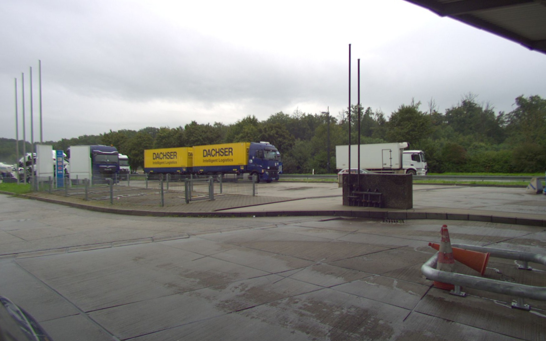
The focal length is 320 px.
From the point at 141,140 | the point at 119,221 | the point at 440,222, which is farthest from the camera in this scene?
the point at 141,140

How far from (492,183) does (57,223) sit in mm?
24772

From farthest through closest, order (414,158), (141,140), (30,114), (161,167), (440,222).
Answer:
(141,140)
(161,167)
(414,158)
(30,114)
(440,222)

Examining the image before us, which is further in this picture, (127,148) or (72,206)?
(127,148)

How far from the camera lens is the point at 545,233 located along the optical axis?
261 inches

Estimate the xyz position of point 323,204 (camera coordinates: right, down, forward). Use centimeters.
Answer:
(177, 117, 1125)

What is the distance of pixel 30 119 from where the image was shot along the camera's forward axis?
88.5 feet

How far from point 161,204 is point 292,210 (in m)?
4.76

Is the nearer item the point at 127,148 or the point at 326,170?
the point at 326,170

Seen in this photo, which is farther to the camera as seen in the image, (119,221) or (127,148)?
(127,148)

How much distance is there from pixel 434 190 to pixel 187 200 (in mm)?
14838

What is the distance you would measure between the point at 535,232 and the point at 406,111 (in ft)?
131

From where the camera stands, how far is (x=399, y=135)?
4263 centimetres

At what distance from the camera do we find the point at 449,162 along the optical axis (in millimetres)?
40541

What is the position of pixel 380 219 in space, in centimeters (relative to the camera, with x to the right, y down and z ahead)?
(305, 135, 902)

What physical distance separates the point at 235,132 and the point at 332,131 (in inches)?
659

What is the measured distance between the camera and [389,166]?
35.6 metres

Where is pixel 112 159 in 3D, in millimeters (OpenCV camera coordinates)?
(-15222, -1000, 30525)

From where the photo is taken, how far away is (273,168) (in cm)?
3116

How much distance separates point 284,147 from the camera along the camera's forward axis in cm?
5311

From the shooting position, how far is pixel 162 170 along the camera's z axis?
128 feet

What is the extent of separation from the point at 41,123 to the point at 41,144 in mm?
1661

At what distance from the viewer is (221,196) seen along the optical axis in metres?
14.5
